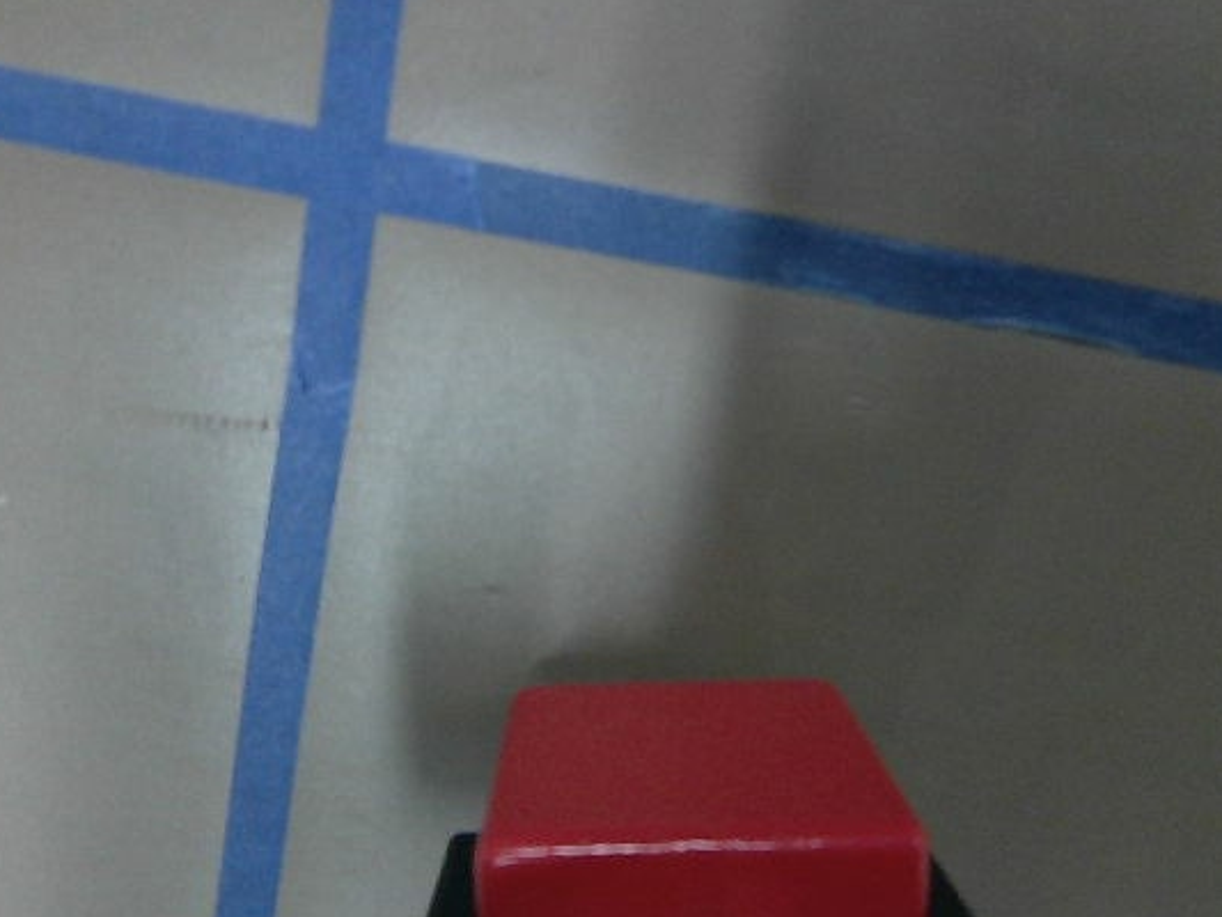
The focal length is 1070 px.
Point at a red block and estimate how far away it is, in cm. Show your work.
Location: (700, 870)
Endpoints: (478, 866), (927, 866)
Span in pixels = 927 − 478 = 449 px
True span ≈ 5.1 cm
Depth = focal length × true span ÷ span in pixels = 1070 × 5.1 ÷ 449 = 12.2 cm
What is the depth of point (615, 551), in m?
0.168
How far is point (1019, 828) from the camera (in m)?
0.178
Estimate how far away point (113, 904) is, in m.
0.182
